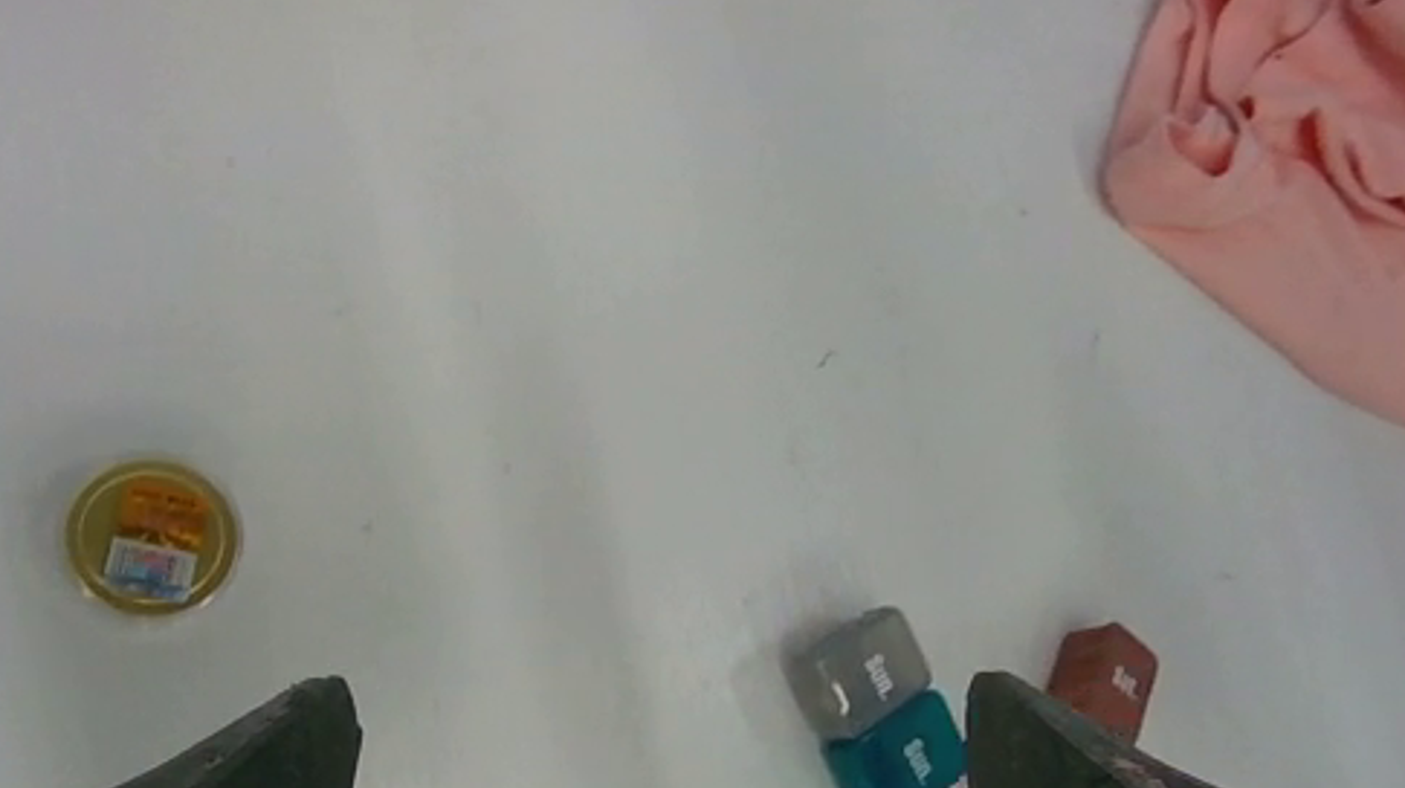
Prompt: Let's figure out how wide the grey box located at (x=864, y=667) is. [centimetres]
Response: ~4.0 cm

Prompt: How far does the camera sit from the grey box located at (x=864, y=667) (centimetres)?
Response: ~33.4 cm

